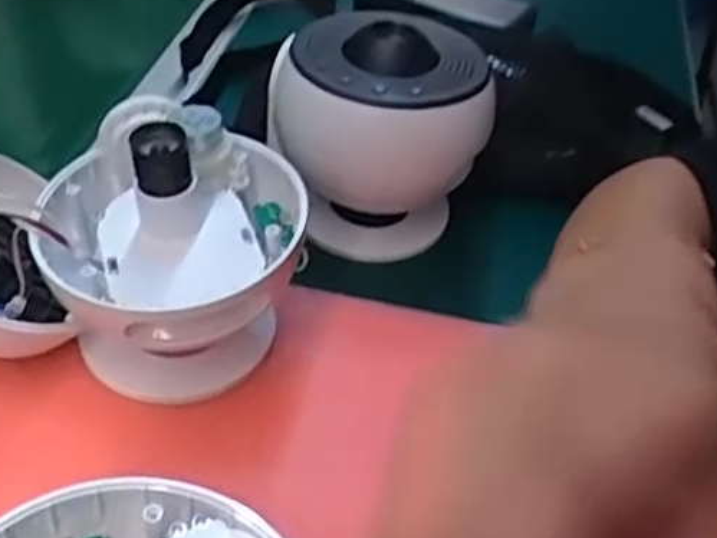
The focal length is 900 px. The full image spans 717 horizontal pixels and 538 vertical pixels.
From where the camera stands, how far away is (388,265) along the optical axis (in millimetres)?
503

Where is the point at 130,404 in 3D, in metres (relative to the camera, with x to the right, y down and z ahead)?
(-0.104, 0.062, 0.407)

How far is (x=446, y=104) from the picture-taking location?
1.409ft

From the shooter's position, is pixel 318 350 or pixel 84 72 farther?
pixel 84 72

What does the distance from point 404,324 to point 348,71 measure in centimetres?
12.9

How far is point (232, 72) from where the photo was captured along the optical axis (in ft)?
1.946

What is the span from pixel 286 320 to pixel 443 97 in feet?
0.433

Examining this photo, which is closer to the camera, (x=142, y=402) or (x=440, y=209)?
(x=142, y=402)

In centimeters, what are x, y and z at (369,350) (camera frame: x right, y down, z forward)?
(0.5, 3.8, 42.6)

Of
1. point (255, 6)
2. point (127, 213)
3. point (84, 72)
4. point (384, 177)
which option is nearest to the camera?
point (127, 213)

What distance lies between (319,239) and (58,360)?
6.16 inches

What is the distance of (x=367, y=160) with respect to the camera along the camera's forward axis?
475 millimetres

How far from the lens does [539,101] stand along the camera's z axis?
53.2cm

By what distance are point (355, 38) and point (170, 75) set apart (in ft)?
0.762

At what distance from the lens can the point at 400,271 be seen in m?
0.505

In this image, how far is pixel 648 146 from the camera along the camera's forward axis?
1.829 feet

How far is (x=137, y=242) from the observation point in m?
0.379

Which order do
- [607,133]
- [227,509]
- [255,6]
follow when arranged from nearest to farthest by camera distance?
[227,509] → [607,133] → [255,6]

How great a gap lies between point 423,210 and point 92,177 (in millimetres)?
178

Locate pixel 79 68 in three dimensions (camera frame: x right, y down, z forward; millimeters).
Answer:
(-292, -210, 925)

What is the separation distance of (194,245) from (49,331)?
0.244ft

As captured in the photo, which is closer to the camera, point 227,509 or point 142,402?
point 227,509

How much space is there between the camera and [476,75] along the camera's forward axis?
0.446 meters
